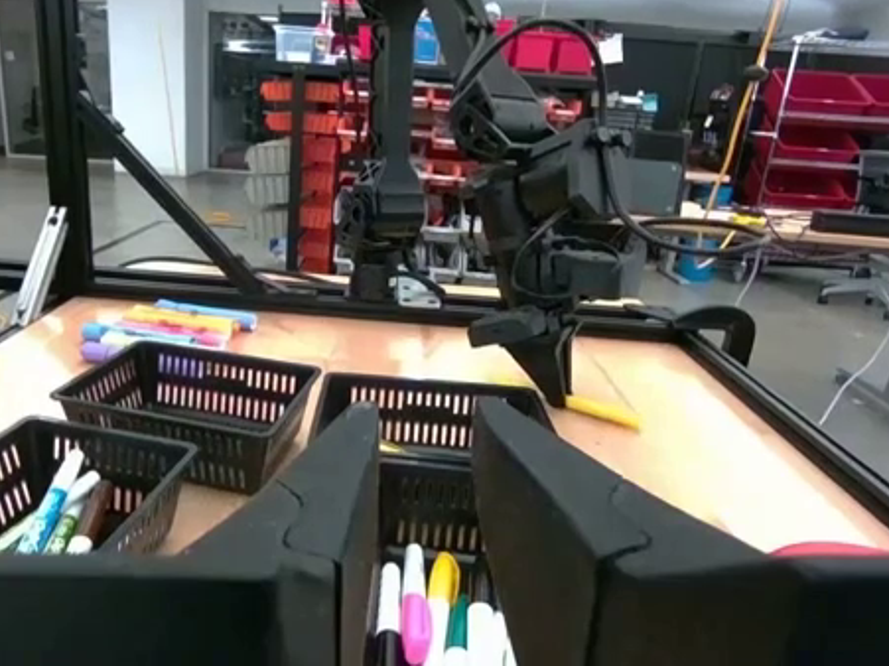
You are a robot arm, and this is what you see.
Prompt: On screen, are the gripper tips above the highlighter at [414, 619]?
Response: yes

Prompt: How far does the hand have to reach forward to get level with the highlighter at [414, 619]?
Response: 13.3 cm

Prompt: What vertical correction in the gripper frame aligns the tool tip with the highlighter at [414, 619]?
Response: down by 18.2 cm

